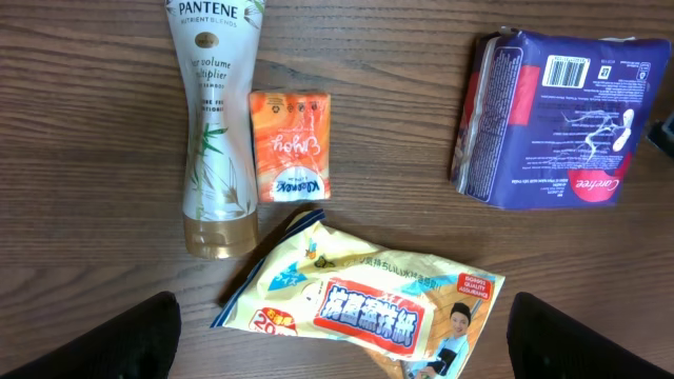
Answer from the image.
Prompt: Is the Pantene tube closer to the image's left edge than to its right edge?
Response: Yes.

Prompt: With the picture turned half a revolution, where would the Pantene tube lie relative to the gripper, left or right?
Response: Right.

